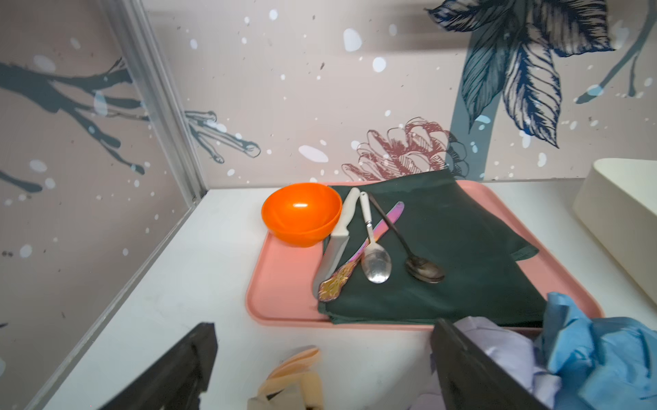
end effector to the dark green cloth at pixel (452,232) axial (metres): 0.213
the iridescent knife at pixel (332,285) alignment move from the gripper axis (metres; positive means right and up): (0.009, -0.119)
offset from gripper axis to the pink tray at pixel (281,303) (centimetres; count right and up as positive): (-5.0, -13.3)
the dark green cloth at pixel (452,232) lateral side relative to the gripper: right
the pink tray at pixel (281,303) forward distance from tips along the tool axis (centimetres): 12.6
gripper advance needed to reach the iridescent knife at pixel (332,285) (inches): 5.5
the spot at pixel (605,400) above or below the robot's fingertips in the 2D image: below
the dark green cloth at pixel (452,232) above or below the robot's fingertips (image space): above
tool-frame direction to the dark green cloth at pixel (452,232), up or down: down
